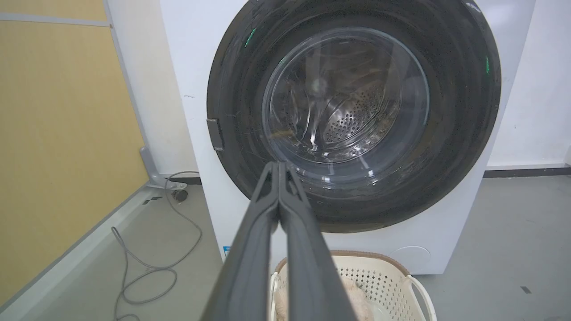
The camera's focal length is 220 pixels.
> Which of the two, the yellow panel near column 58, row 133 or the point at column 145, row 246, is further from the camera?
The point at column 145, row 246
> Check whether the distance from the camera to the point at column 69, row 49 is below 60 in. Return a boolean.
True
> For this photo, is the point at column 374, row 120 or the point at column 429, row 264 closer to the camera?
The point at column 374, row 120
> Give me the range from the camera to the point at column 130, row 38.
34.1 in
> How far back from the lens is the point at column 55, row 224?
25.8 in
> What distance is the point at column 173, row 267 from the camera at?
27.8 in
